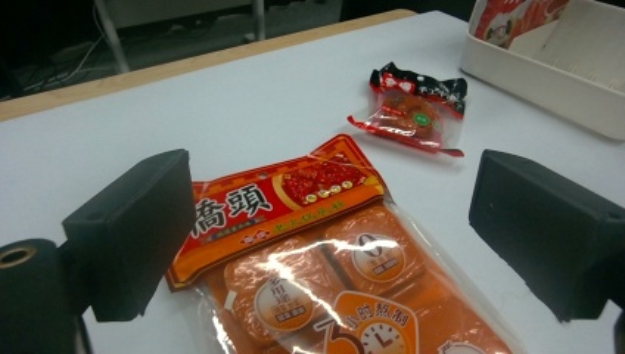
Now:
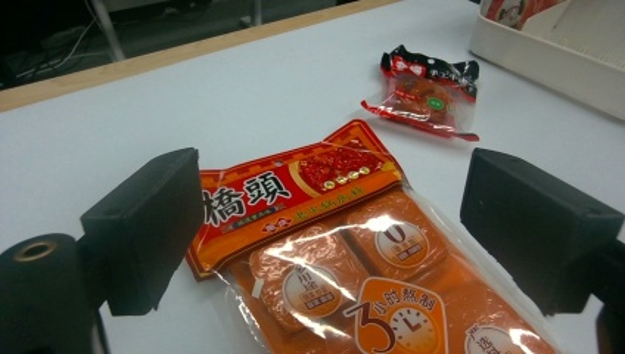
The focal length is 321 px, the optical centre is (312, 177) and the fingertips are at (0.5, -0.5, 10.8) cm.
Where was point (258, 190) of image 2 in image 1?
[240, 202]
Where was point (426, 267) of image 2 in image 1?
[402, 282]
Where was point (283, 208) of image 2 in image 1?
[263, 220]
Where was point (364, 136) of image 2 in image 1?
[349, 150]
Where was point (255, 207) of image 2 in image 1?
[236, 219]
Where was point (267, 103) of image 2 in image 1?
[256, 117]
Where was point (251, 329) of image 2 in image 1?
[222, 342]
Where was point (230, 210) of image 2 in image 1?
[210, 221]
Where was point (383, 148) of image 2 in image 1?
[368, 162]
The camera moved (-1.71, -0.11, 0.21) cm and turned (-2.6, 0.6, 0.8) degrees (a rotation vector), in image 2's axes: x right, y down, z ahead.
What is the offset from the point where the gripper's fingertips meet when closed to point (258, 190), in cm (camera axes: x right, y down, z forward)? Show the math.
In image 1: (240, 202)
Lens distortion: small
Corrected for the turn = (240, 202) rotated by (2.6, -0.6, -0.8) degrees = (237, 188)
Shift in x = 237 − 258 = -21 px
Pixels from centre = 237 − 312 = -75 px
Depth = (focal length × move right − pixels from centre × move ahead) / shift = (321 × (-1.71) − (-75) × 0.21) / (-21) = (-548.91 − (-15.75)) / (-21) = -533.16 / (-21) = 25.4 cm
Right of the camera = (x − centre x) × depth / focal length = (258 − 312) × 25.4 / 321 = -4.3 cm
Down from the camera = (y − centre y) × depth / focal length = (190 − 177) × 25.4 / 321 = 1.0 cm
From the fingertips = (right, down, depth) − fingertips = (-4.3, 1.0, 25.4) − (0.5, -0.5, 10.8) = (-4.8, 1.5, 14.6) cm
Between the fingers? no
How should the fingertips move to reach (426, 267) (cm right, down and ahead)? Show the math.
In image 1: (402, 282)
Lens distortion: small
Corrected for the turn = (402, 282) rotated by (2.6, -0.6, -0.8) degrees = (399, 265)
Shift in x = 399 − 426 = -27 px
Pixels from centre = 399 − 312 = 87 px
Depth = (focal length × move right − pixels from centre × move ahead) / shift = (321 × (-1.71) − 87 × 0.21) / (-27) = (-548.91 − 18.27) / (-27) = -567.18 / (-27) = 21.0 cm
Right of the camera = (x − centre x) × depth / focal length = (426 − 312) × 21.0 / 321 = 7.5 cm
Down from the camera = (y − centre y) × depth / focal length = (267 − 177) × 21.0 / 321 = 5.9 cm
From the fingertips = (right, down, depth) − fingertips = (7.5, 5.9, 21.0) − (0.5, -0.5, 10.8) = (7.0, 6.4, 10.2) cm
Between the fingers? no
